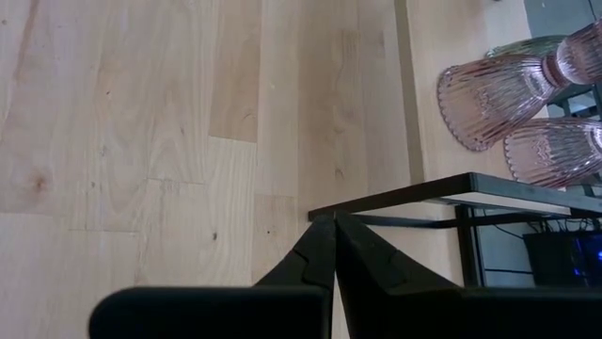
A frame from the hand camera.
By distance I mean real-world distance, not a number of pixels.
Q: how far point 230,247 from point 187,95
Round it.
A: 15 cm
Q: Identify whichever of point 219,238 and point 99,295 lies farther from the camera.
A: point 219,238
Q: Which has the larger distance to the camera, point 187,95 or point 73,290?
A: point 187,95
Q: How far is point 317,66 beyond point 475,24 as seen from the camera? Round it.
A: 9 cm
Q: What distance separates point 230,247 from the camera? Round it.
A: 27 cm
